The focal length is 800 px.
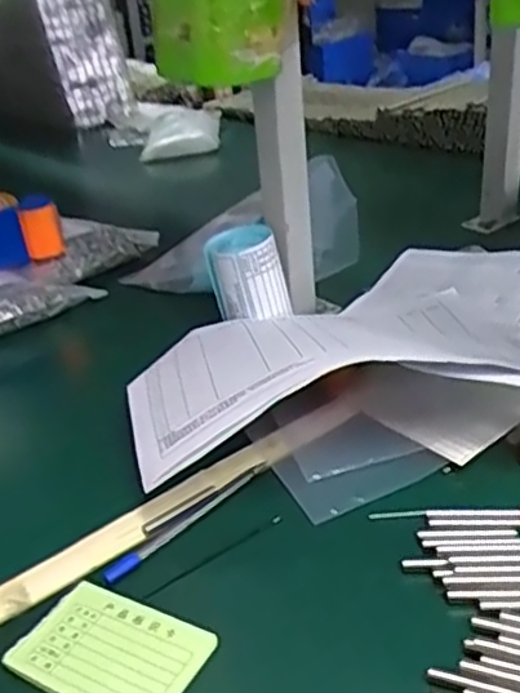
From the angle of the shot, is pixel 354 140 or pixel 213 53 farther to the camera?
pixel 354 140

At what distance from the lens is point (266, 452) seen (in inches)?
22.85

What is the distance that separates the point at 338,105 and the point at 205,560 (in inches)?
49.43

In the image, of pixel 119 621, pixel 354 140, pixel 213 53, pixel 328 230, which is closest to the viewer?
pixel 119 621

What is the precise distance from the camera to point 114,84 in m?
1.855

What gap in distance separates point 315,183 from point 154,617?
489mm

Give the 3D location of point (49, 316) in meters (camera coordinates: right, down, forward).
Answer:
(-0.227, -0.032, 0.863)

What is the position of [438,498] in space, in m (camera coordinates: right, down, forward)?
(0.118, 0.101, 0.526)

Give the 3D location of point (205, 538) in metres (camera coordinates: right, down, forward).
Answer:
(-0.035, 0.124, 0.510)

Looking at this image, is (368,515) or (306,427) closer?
(368,515)

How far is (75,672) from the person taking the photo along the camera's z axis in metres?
0.422

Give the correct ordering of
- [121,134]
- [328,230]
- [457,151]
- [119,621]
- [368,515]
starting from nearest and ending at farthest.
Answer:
[119,621] → [368,515] → [328,230] → [457,151] → [121,134]

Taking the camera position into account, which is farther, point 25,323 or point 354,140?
point 354,140

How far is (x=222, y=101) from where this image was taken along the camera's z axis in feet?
5.563

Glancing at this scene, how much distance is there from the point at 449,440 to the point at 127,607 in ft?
0.820

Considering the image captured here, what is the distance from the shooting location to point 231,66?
1.941 feet

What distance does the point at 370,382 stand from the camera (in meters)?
0.634

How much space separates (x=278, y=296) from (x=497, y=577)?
0.335m

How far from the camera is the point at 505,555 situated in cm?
45.9

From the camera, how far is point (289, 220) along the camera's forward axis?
71.4 cm

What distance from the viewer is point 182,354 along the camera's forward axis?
686 millimetres

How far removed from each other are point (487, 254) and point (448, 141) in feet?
1.803

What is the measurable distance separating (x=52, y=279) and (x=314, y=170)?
30.9cm
